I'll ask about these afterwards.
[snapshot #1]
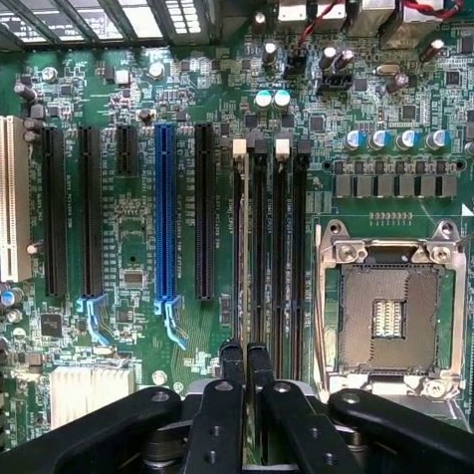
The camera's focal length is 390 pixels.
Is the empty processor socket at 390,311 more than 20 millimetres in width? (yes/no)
Yes
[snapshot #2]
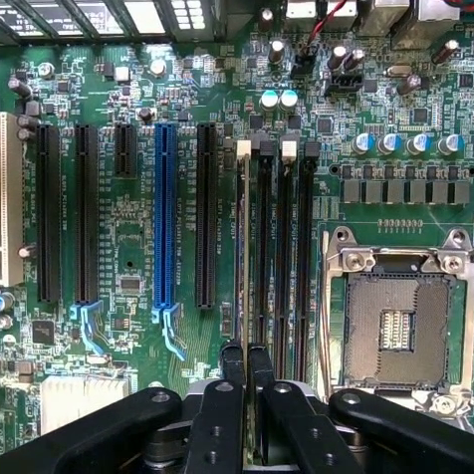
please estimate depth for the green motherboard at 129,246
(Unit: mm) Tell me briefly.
203 millimetres.
